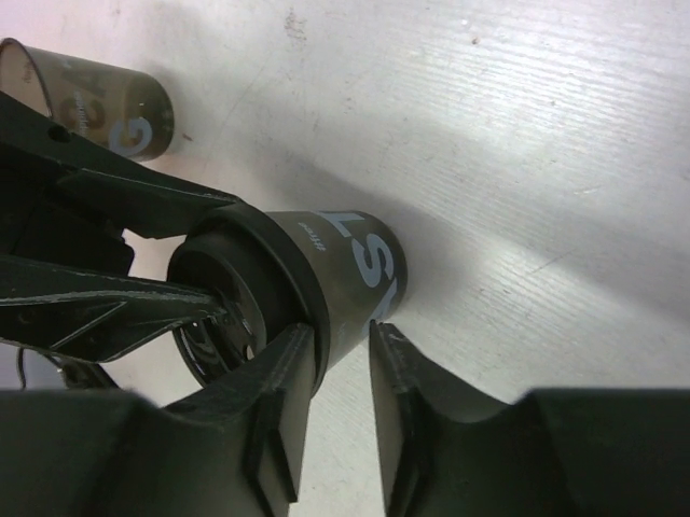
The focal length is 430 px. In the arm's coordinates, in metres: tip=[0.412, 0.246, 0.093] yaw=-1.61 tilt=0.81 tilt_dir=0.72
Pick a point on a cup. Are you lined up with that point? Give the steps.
Cup: at (119, 108)
Going straight down, the gripper lands at: (437, 251)
Error right in the picture ≈ -0.209 m
Error up in the picture ≈ 0.070 m
Picture right, in the arm's axes = (cos(yaw), sin(yaw)) = (cos(-1.61), sin(-1.61)) = (-0.039, -0.999)
Picture up, in the arm's axes = (-sin(yaw), cos(yaw)) = (0.999, -0.039)
Move = error right × picture right + error up × picture up = -0.209 × (-0.039, -0.999) + 0.070 × (0.999, -0.039) = (0.078, 0.206) m
New position = tip + move = (0.412, 0.246) + (0.078, 0.206) = (0.490, 0.452) m
Length of the move = √(0.078² + 0.206²) = 0.220 m
Lined up (within 0.02 m)? 0.220 ≥ 0.02, so no
